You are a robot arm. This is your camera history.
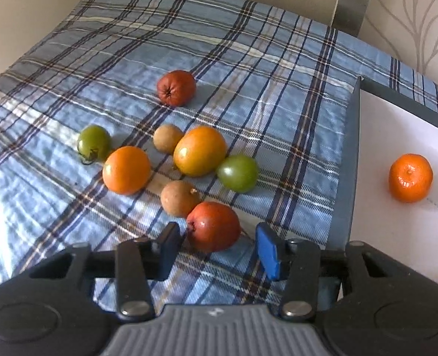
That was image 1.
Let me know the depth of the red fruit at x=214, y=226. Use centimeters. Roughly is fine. roughly 15 cm
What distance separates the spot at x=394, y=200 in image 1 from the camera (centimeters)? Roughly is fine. roughly 19 cm
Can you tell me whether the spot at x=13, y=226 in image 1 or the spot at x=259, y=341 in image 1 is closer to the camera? the spot at x=259, y=341 in image 1
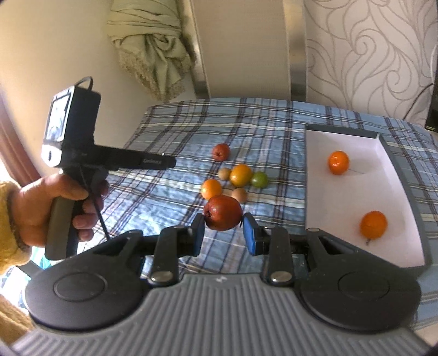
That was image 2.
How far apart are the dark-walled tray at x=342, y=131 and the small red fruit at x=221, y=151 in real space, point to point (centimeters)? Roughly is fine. roughly 25 cm
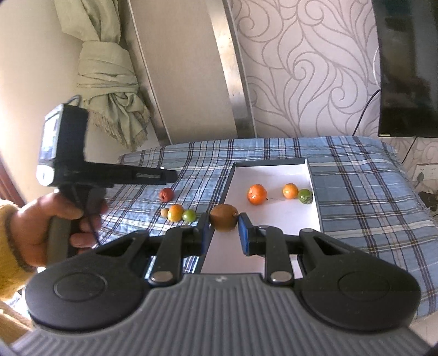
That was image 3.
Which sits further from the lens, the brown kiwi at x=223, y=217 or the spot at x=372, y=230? the spot at x=372, y=230
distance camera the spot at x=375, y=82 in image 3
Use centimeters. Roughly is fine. roughly 50 cm
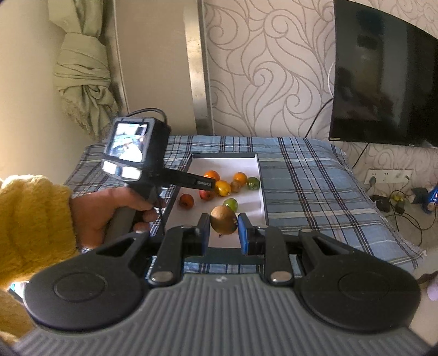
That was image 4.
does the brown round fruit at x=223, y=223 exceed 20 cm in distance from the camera no
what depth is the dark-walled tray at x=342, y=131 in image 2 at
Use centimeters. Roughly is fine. roughly 36 cm
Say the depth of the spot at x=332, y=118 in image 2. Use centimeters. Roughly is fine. roughly 46 cm
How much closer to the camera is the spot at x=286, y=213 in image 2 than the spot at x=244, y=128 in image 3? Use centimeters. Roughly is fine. 41 cm
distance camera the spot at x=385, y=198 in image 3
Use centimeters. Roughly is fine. roughly 31 cm
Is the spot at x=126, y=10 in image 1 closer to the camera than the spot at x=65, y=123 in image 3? no
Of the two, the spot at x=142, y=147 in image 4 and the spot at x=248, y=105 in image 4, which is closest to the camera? the spot at x=142, y=147 in image 4
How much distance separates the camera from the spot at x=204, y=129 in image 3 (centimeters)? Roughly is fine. roughly 74 cm
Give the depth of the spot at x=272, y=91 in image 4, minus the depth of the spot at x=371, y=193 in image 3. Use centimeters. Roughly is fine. 37 cm
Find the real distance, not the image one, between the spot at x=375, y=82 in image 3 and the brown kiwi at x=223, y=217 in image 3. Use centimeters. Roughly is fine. roughly 72 cm
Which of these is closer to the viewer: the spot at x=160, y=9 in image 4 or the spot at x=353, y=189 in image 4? the spot at x=353, y=189 in image 4
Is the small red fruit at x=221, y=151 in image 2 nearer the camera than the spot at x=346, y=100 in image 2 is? yes
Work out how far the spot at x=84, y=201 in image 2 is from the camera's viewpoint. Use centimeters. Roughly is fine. roughly 18 cm
